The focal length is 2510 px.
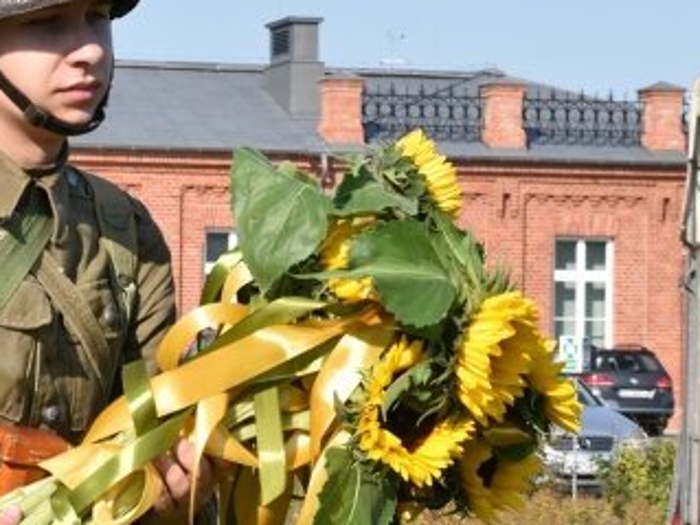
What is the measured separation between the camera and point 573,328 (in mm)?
54189

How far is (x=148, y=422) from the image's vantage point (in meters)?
3.70

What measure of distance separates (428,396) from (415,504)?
0.22 metres

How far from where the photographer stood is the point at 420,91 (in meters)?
59.3

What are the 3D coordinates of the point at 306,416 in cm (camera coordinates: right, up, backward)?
(-7, -23, -380)

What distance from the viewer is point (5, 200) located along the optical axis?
3837mm

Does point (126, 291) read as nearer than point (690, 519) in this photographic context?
Yes

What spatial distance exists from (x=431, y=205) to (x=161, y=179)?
48027 millimetres

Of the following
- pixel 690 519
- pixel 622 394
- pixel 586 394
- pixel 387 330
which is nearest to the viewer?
pixel 387 330

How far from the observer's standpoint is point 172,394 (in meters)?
3.71

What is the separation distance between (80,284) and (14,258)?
169 millimetres

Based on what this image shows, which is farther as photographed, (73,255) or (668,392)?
(668,392)

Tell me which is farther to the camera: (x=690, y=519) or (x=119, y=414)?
(x=690, y=519)

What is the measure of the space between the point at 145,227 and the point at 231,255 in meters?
0.26

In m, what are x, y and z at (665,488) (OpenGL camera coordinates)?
(2.66, -1.90, -21.27)

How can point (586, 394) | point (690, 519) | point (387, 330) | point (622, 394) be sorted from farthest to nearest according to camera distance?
point (622, 394) > point (586, 394) > point (690, 519) > point (387, 330)

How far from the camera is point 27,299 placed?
378 cm

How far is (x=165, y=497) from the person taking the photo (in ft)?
12.5

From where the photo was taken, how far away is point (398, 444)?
11.8 feet

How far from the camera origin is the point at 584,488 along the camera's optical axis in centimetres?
2391

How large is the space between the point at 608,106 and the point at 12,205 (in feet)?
173

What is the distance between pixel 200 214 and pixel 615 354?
1046 cm

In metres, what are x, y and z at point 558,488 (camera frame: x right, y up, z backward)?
(1.89, -2.05, -22.83)
